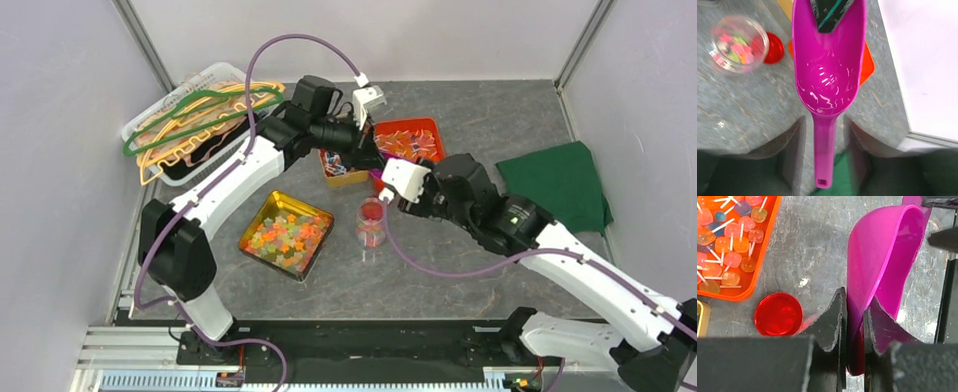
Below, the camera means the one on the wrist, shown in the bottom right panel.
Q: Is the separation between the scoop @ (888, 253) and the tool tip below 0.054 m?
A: Yes.
